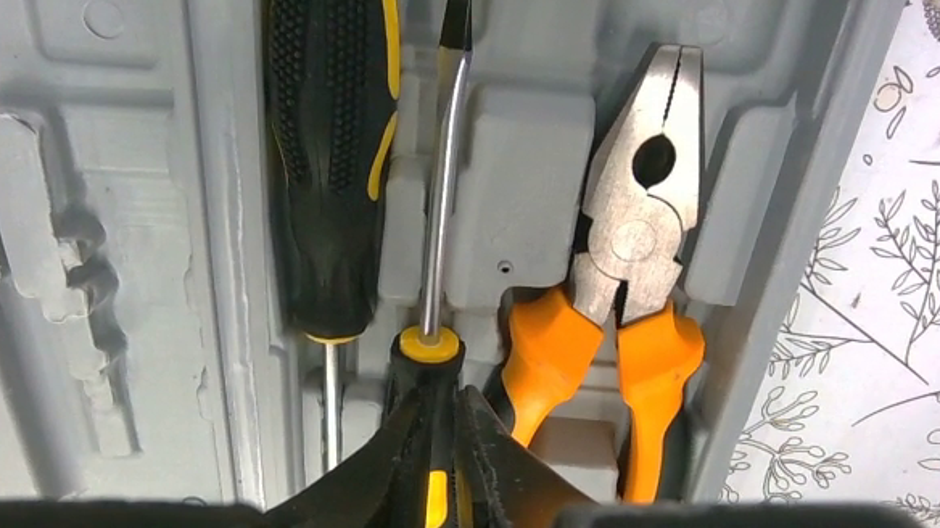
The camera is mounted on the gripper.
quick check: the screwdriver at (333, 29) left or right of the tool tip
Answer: Left
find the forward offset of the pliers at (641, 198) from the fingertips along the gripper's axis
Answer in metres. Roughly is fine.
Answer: About 0.02 metres
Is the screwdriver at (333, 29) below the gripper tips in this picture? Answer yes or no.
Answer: No
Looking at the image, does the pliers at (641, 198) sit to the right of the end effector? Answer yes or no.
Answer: Yes
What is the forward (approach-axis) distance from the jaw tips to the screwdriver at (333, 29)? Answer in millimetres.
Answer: About 30 millimetres
